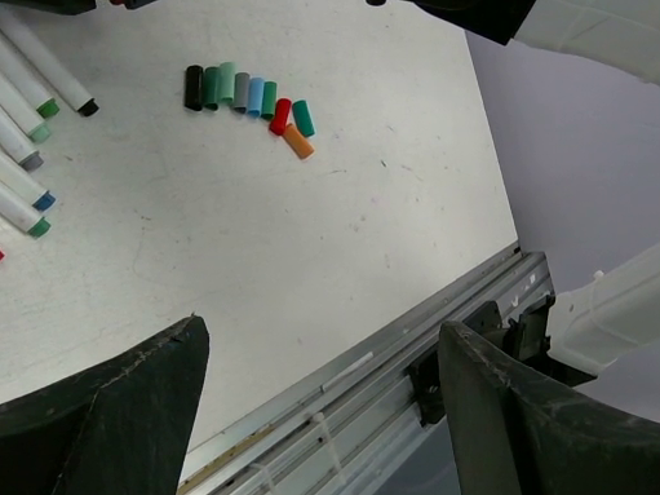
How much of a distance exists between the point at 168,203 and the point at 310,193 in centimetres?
13.7

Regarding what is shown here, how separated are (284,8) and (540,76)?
419 mm

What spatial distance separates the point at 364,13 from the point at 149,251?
0.363 meters

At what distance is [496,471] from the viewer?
92 mm

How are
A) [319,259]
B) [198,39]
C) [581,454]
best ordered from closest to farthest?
[581,454] → [198,39] → [319,259]

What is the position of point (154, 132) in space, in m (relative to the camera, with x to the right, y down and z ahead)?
(-0.119, -0.078, 0.350)

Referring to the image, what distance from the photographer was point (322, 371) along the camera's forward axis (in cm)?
42.7

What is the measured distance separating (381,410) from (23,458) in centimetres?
43.9

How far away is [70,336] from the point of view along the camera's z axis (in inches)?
11.46

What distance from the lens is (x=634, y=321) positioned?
377 millimetres

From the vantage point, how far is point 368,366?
1.551 ft

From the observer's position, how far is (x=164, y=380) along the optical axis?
4.55 inches

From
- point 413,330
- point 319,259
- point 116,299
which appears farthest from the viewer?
point 413,330

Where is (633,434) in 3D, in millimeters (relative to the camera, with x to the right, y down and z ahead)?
(39, 24, 62)

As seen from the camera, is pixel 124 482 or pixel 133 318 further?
pixel 133 318

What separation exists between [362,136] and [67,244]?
0.304 m

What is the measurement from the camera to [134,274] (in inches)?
12.77

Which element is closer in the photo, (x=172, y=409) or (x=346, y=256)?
(x=172, y=409)

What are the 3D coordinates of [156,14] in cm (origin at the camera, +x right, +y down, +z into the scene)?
(-12.2, -16.4, 36.6)

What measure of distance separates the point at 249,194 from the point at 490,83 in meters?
0.507

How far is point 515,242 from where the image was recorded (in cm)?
74.6

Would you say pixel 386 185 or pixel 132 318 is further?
pixel 386 185

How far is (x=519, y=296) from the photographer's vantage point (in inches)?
28.41
